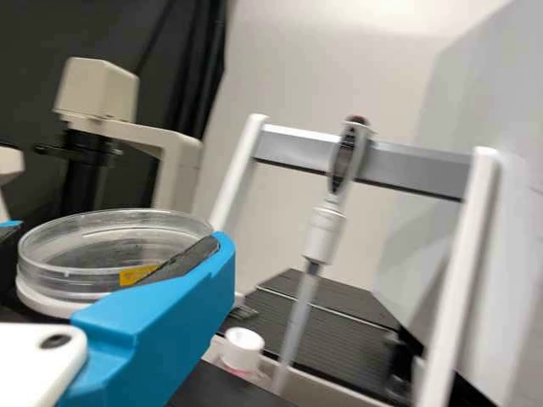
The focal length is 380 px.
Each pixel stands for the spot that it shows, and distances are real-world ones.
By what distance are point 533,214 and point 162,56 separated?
1070mm

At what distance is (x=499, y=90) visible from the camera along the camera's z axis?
18.31 inches

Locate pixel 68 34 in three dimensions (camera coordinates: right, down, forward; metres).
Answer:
(-0.481, -0.400, 0.910)

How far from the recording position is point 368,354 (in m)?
0.509

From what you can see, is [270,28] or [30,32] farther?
[270,28]

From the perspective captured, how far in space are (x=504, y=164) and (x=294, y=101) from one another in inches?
33.48

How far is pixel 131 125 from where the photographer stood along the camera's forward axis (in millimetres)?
449

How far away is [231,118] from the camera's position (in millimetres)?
1274

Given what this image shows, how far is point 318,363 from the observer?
1.457 ft

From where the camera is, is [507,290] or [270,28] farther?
[270,28]

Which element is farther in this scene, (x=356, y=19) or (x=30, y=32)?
(x=356, y=19)

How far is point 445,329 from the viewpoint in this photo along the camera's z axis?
15.14 inches

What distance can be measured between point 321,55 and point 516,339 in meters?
1.017

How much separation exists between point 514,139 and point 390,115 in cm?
73.1

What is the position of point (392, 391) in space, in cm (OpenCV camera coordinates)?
(13.0, 20.3, 41.4)

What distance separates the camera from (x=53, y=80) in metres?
0.911

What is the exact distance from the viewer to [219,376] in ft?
1.161
